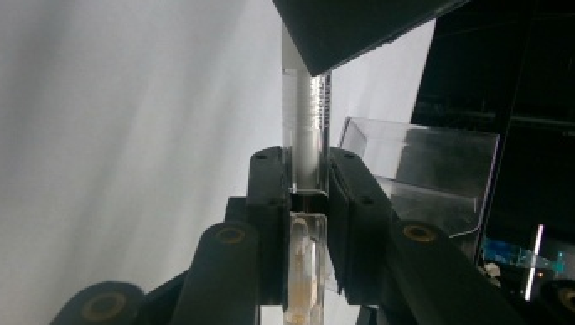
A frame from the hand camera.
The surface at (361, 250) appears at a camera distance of 0.076 m.
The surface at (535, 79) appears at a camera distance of 1.743 m.
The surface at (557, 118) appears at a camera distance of 1.790 m.
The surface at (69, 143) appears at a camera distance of 0.101 m.
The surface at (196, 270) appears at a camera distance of 0.060 m.
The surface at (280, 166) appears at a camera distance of 0.093 m.
